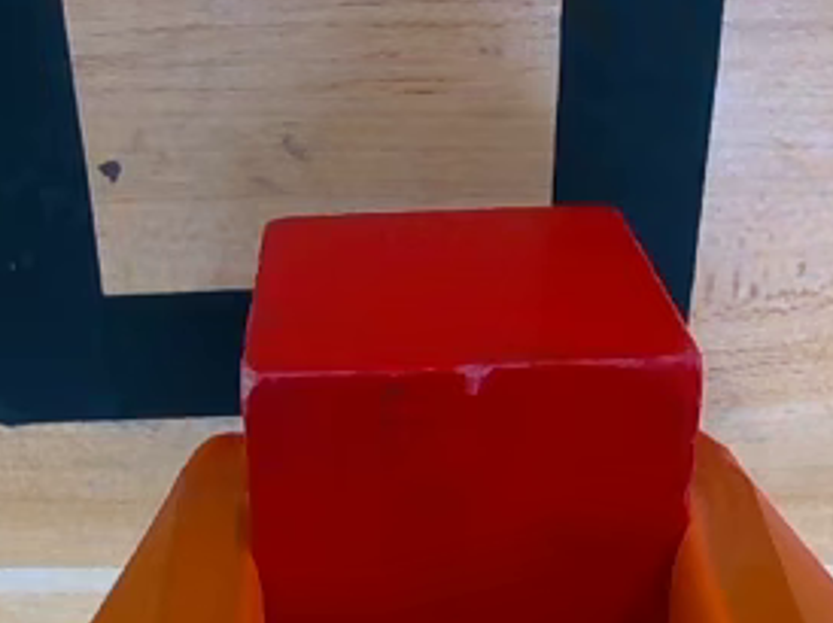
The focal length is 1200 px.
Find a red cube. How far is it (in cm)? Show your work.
Pixel: (472, 381)
Endpoints: (250, 473), (690, 454)
Apparent span = √((690 - 250)² + (473 - 454)²) = 440 px
True span ≈ 4.1 cm
Distance = focal length · true span / apparent span = 1200 · 4.1 / 440 = 11.2 cm
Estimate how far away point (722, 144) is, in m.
0.155
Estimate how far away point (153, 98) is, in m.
0.154
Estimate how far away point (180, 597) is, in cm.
11.0
